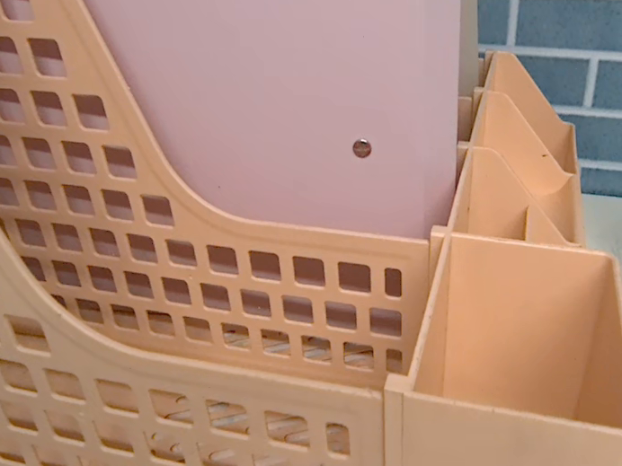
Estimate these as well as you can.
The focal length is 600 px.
Which is more close to camera, pixel x=318, y=52 or pixel x=538, y=6? -> Pixel x=318, y=52.
Which of pixel x=532, y=418 or pixel x=317, y=162 is the shorter distance from the camera? -> Pixel x=532, y=418.
If I'm looking through this camera, how far away is pixel x=97, y=427? [cm] -> 22.9 centimetres.
Checking: how far is pixel x=538, y=6 from pixel x=318, y=52? [cm] -> 25.3 centimetres.
Could you work out the distance between pixel x=28, y=148 and pixel x=317, y=162? [cm] -> 12.8 centimetres.
I want the depth gap: how far behind pixel x=284, y=424 is pixel x=28, y=148? [cm] -> 8.3 centimetres.
